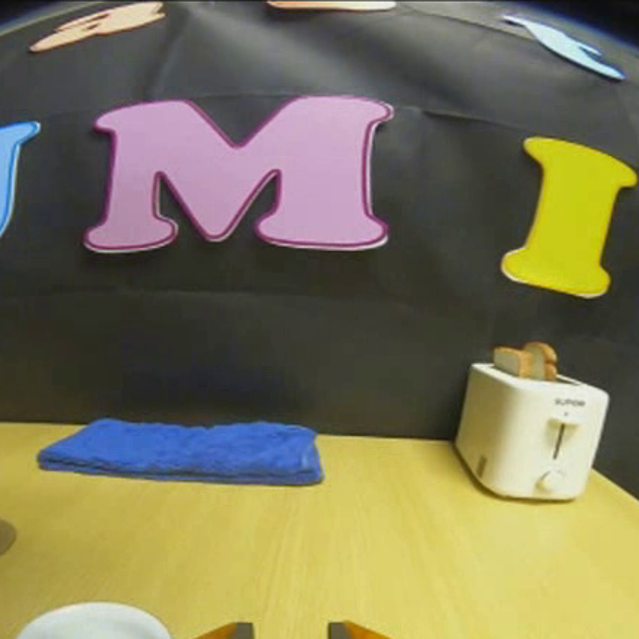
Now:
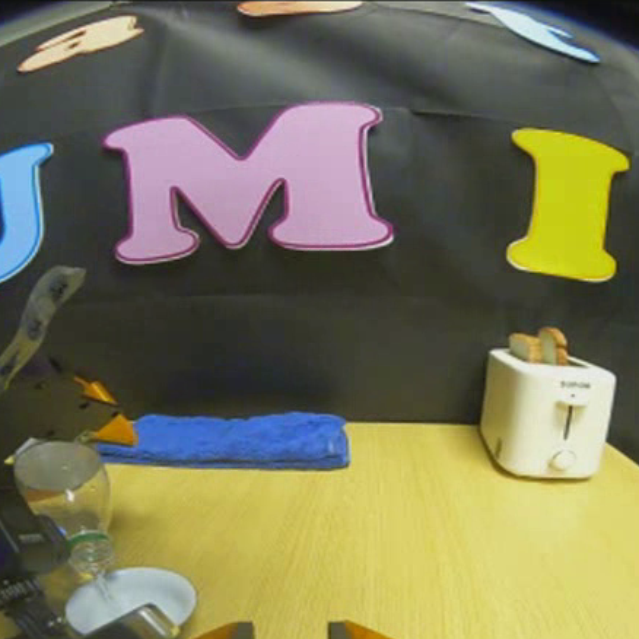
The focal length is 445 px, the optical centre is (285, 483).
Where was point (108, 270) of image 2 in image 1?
[76, 259]
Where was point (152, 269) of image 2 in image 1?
[123, 259]
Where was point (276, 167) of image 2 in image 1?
[273, 157]
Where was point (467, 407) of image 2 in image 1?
[443, 423]
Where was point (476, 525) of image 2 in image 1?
[467, 548]
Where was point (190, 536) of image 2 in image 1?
[154, 552]
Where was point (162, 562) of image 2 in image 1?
[122, 586]
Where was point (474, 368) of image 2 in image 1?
[454, 381]
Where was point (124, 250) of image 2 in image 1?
[95, 237]
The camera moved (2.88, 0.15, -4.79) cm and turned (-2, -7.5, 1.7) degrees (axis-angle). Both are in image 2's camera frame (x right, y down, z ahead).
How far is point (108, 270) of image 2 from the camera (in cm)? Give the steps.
Same point in image 1: (76, 259)
Lens distortion: too large to triangulate
Depth by eye ≈ 52.8 cm
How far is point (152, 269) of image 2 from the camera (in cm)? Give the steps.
Same point in image 1: (123, 259)
Lens distortion: too large to triangulate
Depth by eye ≈ 52.4 cm
